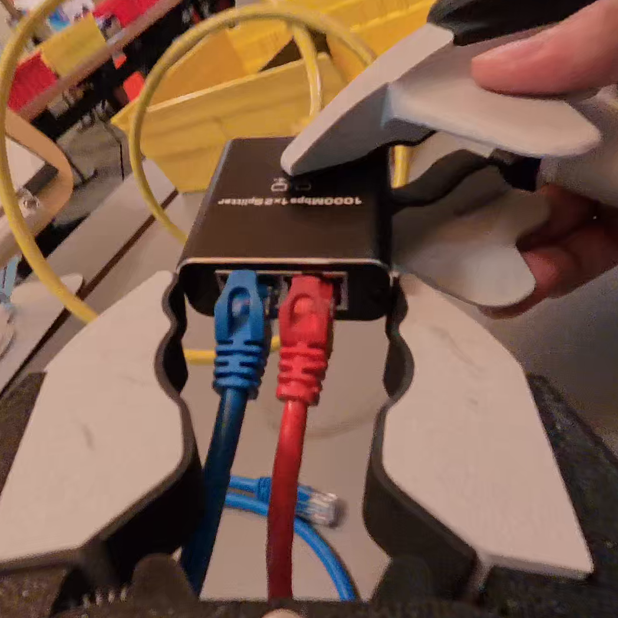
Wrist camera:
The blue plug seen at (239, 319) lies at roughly 11.2 cm from the camera.
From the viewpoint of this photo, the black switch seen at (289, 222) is 12.2 cm away.
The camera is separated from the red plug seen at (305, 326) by 10.9 cm.
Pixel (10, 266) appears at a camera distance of 45.7 cm.
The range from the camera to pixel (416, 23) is 47.5 cm.
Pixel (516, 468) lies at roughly 7.3 cm from the camera.
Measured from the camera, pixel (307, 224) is 12.1 cm away.
